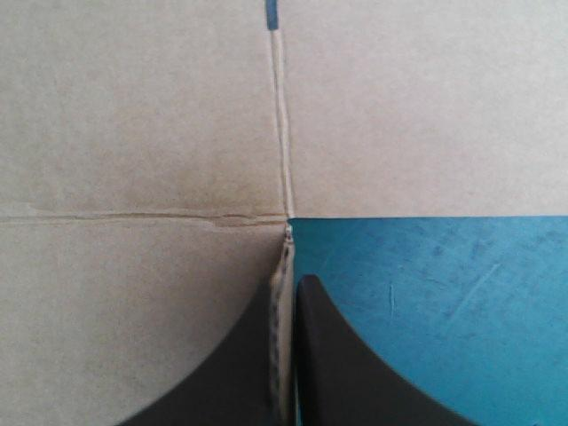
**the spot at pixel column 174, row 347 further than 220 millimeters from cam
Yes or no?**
no

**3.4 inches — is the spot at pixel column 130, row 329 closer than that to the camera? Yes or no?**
no

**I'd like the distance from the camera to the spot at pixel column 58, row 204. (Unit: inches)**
about 6 inches

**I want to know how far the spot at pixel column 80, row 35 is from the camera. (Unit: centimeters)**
about 14 centimeters

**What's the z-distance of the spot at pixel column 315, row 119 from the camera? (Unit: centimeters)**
about 14 centimeters

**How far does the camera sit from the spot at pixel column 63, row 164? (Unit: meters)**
about 0.15 meters

